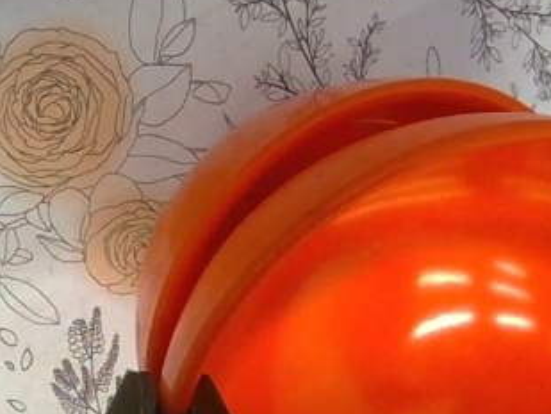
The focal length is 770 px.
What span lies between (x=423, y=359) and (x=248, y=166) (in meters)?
0.066

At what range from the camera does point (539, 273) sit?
16.6 cm

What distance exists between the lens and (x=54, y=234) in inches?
7.44

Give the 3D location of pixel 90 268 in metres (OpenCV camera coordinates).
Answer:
(-0.049, 0.016, 0.196)

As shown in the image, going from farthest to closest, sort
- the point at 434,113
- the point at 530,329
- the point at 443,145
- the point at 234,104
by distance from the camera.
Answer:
1. the point at 234,104
2. the point at 530,329
3. the point at 434,113
4. the point at 443,145

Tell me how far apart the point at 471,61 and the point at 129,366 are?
0.426ft

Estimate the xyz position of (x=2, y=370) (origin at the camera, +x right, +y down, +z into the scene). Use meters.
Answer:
(-0.073, 0.043, 0.194)

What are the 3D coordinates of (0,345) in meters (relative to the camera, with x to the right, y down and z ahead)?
(-0.072, 0.036, 0.191)

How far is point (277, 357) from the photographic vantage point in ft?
0.517

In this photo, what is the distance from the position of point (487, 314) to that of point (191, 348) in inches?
3.21

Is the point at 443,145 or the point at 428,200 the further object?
the point at 428,200

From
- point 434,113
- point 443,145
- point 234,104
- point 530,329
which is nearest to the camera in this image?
point 443,145

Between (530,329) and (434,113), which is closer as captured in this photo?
(434,113)

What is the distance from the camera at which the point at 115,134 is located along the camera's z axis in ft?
0.616

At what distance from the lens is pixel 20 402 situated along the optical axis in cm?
19.9

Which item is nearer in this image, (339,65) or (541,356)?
(541,356)

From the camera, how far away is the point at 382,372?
16.9 centimetres

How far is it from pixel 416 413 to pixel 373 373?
0.044 feet

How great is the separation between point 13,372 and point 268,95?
0.099m

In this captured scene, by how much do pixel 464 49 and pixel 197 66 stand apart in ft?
0.263

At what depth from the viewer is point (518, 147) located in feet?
0.467

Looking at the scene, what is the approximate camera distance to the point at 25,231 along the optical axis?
0.608 feet

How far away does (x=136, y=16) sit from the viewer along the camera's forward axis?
182mm
